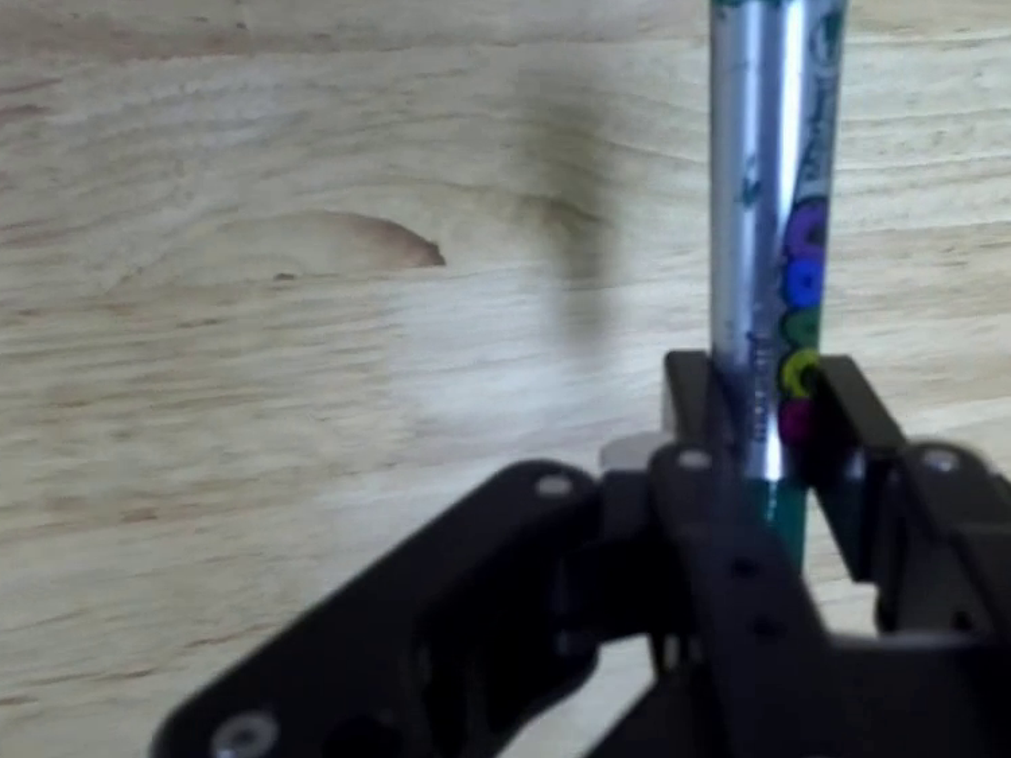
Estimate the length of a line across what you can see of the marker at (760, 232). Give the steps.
Actual size ≈ 1.8 cm
Edge pixels: (710, 231), (827, 234)
Apparent size = sqrt((827 - 710)^2 + (234 - 231)^2) = 117 px
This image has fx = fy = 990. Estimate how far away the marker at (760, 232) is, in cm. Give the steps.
Distance from the camera = focal length * actual size / apparent size = 990 * 1.8 / 117 = 15.2 cm
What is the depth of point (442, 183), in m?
0.23
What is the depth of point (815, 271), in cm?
15.8
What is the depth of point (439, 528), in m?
0.11
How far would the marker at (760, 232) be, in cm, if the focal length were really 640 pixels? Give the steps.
Distance from the camera = focal length * actual size / apparent size = 640 * 1.8 / 117 = 9.8 cm
